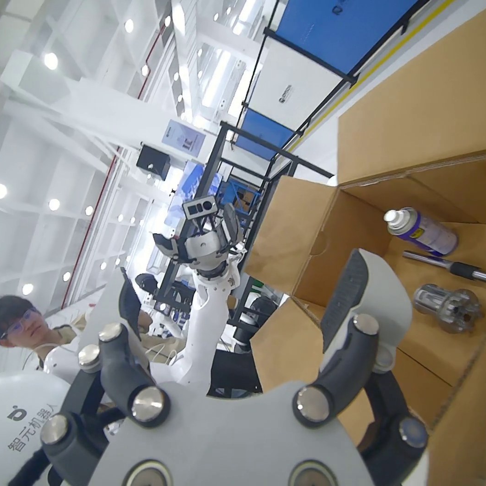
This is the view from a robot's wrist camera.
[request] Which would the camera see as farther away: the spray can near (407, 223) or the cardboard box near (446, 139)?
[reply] the spray can
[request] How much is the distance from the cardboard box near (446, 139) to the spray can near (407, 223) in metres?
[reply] 0.130 m
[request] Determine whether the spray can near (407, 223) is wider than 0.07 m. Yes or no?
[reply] no
